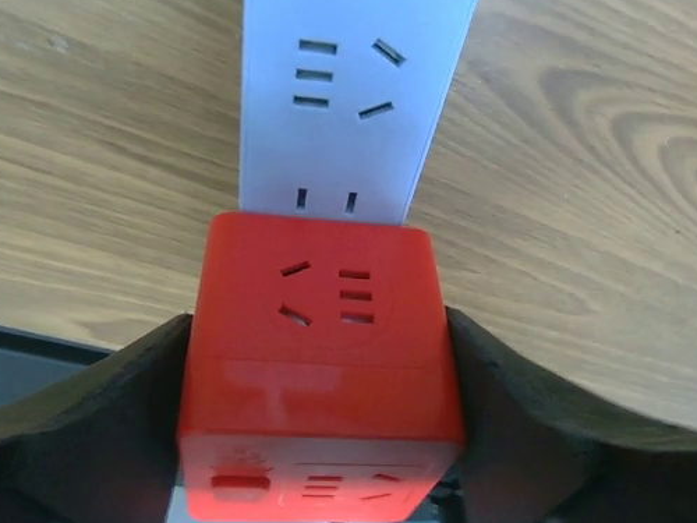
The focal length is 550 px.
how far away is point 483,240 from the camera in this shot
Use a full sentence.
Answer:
The z-distance from the camera to point 483,240 is 199 mm.
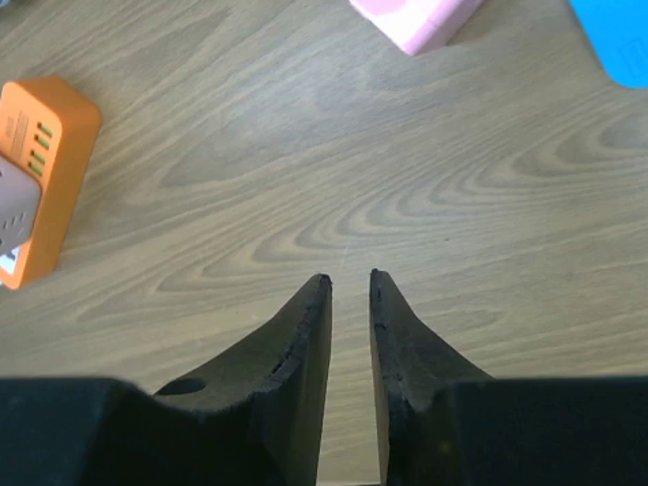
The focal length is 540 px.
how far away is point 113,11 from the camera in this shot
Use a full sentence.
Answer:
The z-distance from the camera to point 113,11 is 319 mm.
